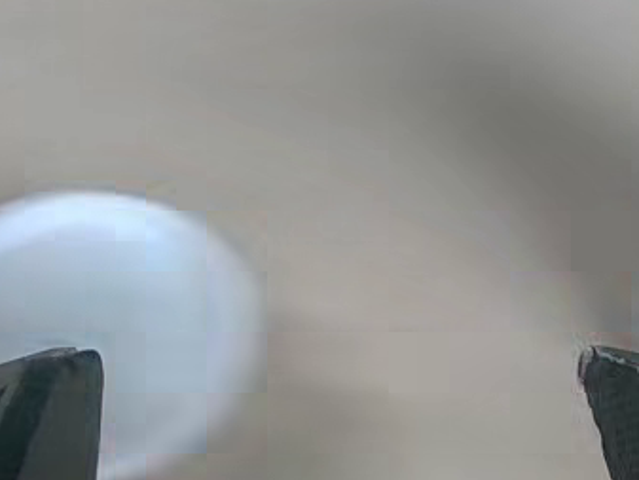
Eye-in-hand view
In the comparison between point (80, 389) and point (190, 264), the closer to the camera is point (80, 389).
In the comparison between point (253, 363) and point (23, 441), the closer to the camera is point (23, 441).
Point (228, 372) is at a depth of 134 mm.
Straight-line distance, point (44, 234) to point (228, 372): 50 mm.
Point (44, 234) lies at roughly 151 mm from the camera.
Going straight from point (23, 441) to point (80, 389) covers 20 mm.
